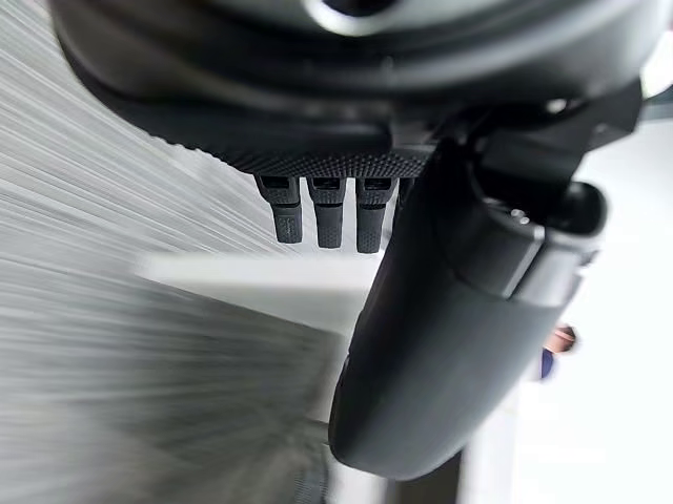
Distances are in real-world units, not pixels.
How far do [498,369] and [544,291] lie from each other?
0.050 ft

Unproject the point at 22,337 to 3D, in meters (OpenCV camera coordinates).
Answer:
(-0.563, 0.119, 0.529)

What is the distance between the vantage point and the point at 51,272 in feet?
1.85

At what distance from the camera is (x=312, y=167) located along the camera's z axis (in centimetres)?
7.3

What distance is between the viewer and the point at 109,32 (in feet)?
0.13

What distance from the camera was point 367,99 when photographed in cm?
4.1

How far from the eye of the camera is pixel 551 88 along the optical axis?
1.53 inches

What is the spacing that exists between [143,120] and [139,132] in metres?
0.83

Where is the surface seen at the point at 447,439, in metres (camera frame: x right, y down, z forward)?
(0.019, 0.034, 0.063)

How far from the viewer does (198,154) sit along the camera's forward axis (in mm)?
837

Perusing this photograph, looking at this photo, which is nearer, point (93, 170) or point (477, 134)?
point (477, 134)

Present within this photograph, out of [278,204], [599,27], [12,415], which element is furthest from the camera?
[12,415]

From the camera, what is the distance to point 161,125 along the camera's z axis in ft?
0.16

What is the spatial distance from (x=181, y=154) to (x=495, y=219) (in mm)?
917

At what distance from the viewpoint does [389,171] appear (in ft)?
0.24

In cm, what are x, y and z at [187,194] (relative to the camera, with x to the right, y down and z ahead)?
(-42.4, -19.1, 81.6)

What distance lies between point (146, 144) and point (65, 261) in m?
0.31

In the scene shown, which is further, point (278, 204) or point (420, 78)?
point (278, 204)

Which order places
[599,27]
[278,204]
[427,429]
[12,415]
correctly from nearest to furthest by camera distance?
[599,27], [427,429], [278,204], [12,415]

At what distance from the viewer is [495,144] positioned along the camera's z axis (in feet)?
0.14

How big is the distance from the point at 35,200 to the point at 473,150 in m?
0.76

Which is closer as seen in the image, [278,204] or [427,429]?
[427,429]
